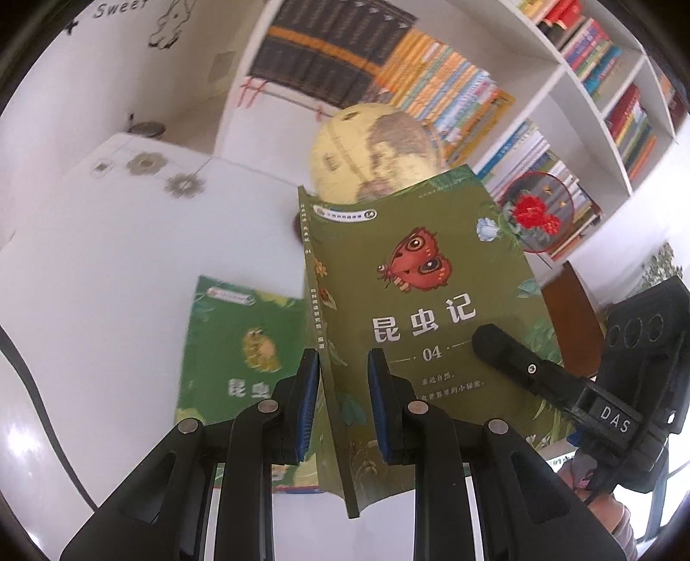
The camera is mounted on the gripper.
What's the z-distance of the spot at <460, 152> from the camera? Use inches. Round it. About 20 in.
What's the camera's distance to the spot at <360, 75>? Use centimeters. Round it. About 35 cm.
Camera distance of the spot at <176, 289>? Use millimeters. About 292 mm.
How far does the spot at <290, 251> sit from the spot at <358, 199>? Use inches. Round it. About 6 in.
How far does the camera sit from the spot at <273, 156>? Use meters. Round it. About 0.47 m.
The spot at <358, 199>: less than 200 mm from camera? No.
